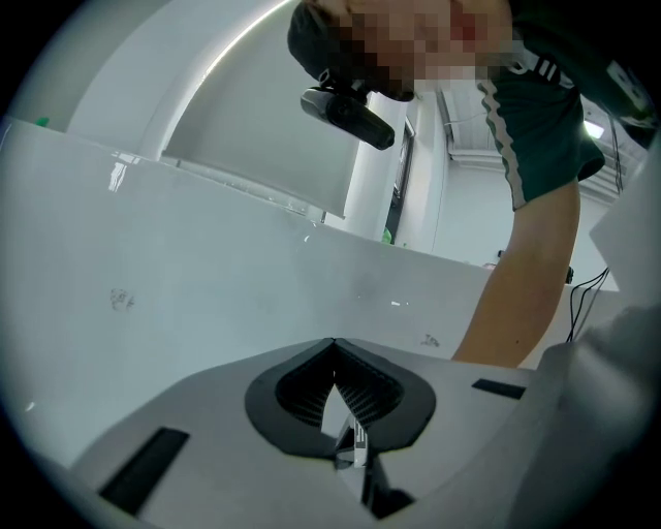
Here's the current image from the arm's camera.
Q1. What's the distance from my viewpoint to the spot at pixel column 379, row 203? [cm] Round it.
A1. 73 centimetres

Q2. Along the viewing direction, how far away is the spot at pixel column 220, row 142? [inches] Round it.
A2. 14 inches

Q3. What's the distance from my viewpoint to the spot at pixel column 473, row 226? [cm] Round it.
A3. 200 centimetres

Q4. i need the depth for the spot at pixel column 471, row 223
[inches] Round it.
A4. 79 inches

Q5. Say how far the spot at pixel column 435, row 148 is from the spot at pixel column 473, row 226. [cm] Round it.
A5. 157 centimetres

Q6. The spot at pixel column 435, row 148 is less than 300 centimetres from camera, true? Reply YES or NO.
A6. YES

